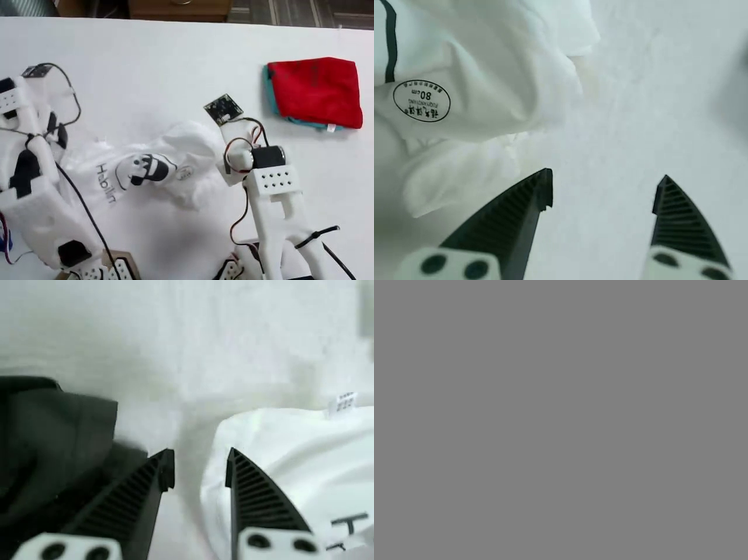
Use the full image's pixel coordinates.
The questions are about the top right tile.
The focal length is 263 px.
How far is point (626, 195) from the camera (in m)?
0.198
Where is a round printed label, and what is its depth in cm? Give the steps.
Location: (423, 101)
Endpoints: (416, 120), (426, 80)
Size in pixels = sqrt((426 - 416)^2 + (120 - 80)^2) = 41 px
True size: about 2.6 cm
Distance = focal length * true size / size in pixels = 263 * 2.6 / 41 = 16.7 cm
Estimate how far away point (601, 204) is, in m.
0.197
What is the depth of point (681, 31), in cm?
18.0
